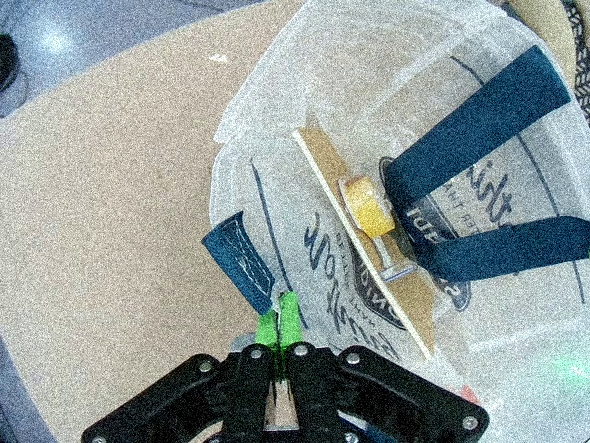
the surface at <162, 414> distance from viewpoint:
8 cm
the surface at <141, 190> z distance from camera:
34 cm
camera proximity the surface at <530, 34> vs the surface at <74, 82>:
the surface at <530, 34>
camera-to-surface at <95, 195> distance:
34 cm
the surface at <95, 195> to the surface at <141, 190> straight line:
6 cm
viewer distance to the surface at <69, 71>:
117 cm
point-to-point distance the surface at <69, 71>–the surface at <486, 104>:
166 cm
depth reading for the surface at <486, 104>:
16 cm
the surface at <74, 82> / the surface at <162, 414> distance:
42 cm
